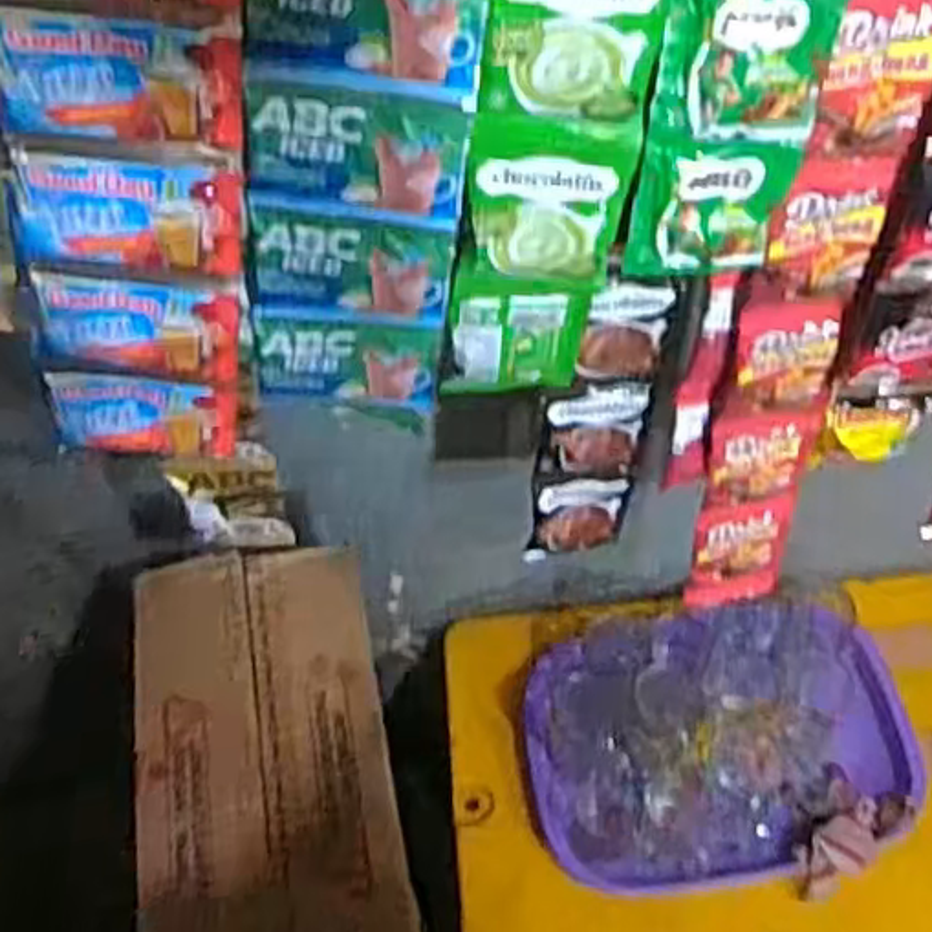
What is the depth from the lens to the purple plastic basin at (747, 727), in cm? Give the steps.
Edge pixels: (523, 744), (919, 744)
Physical size across the line of sight: about 42.4 cm
Apparent size = 919 - 523 = 396 px
Focal length: about 1120 px
Distance = focal length * physical size / apparent size = 1120 * 42.4 / 396 = 119.9 cm
